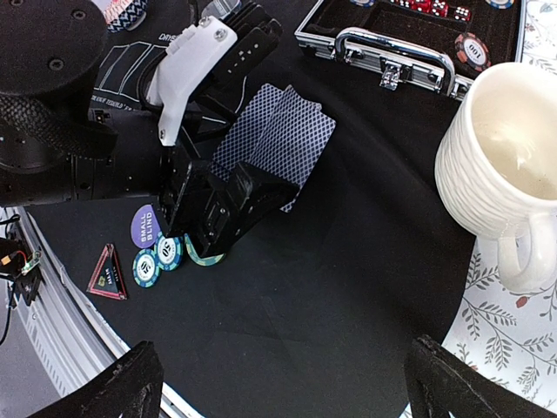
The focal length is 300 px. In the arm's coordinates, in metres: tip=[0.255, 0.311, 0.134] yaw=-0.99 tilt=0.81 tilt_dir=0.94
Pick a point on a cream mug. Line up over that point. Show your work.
Cream mug: at (511, 139)
Going straight down, the gripper lands at: (340, 325)
Error right in the picture ~ 0.148 m
Error up in the picture ~ 0.119 m
Picture right, in the arm's axes = (cos(yaw), sin(yaw)) = (cos(-0.99), sin(-0.99)) = (0.549, -0.836)
Picture up, in the arm's axes = (-sin(yaw), cos(yaw)) = (0.836, 0.549)
Move = error right * picture right + error up * picture up = 0.148 * (0.549, -0.836) + 0.119 * (0.836, 0.549) = (0.181, -0.058) m
New position = tip + move = (0.255, 0.311) + (0.181, -0.058) = (0.436, 0.253) m
Length of the move = sqrt(0.181**2 + (-0.058)**2) = 0.190 m
Lined up to begin with (within 0.02 m)? 0.190 >= 0.02, so no
